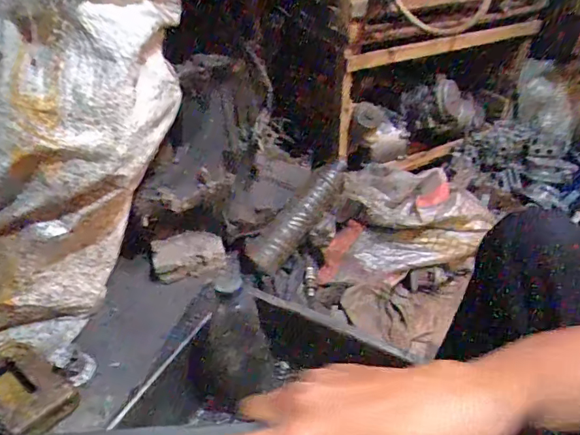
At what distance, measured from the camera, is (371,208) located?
103.0 cm

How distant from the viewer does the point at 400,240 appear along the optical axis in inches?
39.80

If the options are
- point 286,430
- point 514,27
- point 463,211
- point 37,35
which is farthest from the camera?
point 514,27

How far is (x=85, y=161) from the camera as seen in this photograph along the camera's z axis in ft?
2.374

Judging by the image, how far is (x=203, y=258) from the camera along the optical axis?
3.584 feet

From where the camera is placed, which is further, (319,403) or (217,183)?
(217,183)

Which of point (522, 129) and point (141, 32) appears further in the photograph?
point (522, 129)

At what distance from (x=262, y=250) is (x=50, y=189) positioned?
1.583 feet

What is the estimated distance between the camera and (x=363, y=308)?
90.6cm

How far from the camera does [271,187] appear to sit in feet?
3.499

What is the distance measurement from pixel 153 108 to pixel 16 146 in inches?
8.78

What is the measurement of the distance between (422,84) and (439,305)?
565mm

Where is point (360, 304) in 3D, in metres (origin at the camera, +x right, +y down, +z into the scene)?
(0.141, 0.175, 0.915)

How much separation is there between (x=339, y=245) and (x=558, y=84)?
813mm

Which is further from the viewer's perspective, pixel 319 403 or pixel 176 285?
pixel 176 285

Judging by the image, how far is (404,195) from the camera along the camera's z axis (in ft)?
3.309

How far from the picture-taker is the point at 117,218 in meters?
0.928

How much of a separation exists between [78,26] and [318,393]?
2.009ft

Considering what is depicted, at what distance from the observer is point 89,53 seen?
2.154 ft

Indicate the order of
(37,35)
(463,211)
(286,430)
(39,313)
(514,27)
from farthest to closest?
1. (514,27)
2. (463,211)
3. (39,313)
4. (37,35)
5. (286,430)

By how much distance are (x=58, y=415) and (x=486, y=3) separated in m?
1.240

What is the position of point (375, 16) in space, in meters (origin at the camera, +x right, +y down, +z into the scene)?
(0.175, -0.413, 0.934)

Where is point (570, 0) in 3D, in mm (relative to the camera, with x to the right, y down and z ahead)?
(787, -609, 1264)
